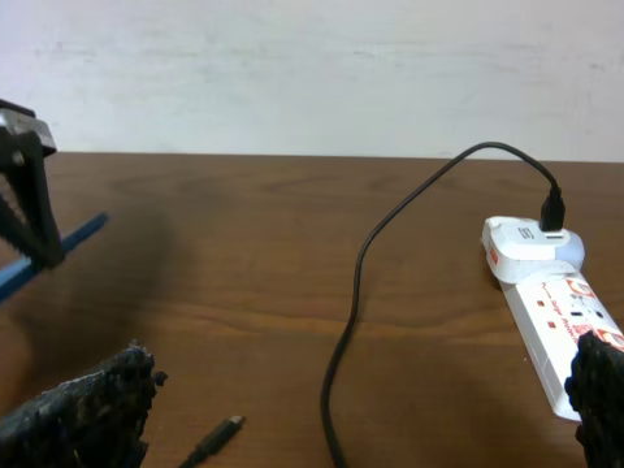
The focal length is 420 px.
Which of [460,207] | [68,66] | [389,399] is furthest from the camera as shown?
[68,66]

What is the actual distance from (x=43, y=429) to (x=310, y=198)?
1.458ft

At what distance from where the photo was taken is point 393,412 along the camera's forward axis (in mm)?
262

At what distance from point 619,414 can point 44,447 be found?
0.325 feet

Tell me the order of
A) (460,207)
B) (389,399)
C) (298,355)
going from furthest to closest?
(460,207)
(298,355)
(389,399)

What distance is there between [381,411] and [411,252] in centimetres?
17.7

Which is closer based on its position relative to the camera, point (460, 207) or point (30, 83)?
point (460, 207)

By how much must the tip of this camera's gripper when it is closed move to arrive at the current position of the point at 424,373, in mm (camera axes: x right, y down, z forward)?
(69, 62, 190)

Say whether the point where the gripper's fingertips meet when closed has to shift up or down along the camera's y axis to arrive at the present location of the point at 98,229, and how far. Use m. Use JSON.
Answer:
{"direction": "up", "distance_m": 0.039}

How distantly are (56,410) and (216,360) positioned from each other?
24.3 cm

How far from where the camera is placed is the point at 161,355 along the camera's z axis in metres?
0.315

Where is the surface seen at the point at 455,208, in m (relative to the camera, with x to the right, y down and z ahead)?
(0.164, -0.029, 0.468)

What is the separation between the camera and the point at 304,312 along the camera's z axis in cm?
34.2

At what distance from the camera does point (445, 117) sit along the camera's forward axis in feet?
1.801

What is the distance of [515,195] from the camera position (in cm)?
48.8

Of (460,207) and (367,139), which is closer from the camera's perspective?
(460,207)

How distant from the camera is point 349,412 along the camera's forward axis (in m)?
0.265

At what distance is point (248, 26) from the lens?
527 millimetres

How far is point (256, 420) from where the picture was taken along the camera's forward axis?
0.265 meters

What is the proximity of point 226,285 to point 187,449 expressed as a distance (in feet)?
0.486

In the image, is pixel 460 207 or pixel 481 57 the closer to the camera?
pixel 460 207

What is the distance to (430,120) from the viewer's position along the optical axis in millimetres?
554

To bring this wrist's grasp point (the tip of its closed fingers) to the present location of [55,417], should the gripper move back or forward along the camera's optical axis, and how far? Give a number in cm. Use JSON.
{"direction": "back", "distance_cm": 2.2}

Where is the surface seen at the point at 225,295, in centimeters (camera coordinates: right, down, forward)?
(-7.2, 5.2, 36.6)

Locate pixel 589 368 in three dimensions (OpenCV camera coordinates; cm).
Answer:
(5.8, 2.8, 8.2)

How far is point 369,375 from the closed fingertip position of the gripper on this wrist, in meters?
0.205
